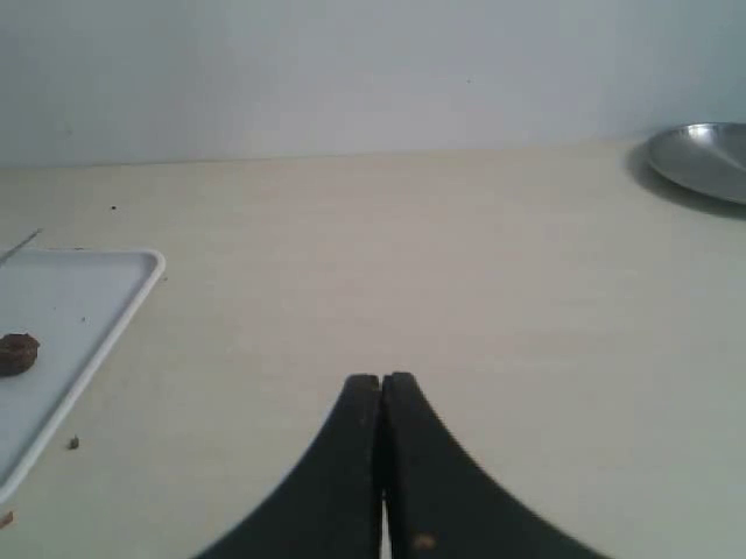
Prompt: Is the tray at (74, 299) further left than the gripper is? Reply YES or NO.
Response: YES.

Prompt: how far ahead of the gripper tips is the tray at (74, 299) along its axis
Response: Roughly 0.323 meters.

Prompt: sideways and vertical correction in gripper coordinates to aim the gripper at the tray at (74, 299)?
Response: Left by 0.235 meters, then down by 0.120 meters.

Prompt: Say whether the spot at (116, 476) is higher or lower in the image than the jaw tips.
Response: Lower.

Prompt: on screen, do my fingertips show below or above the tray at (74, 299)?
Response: Below.

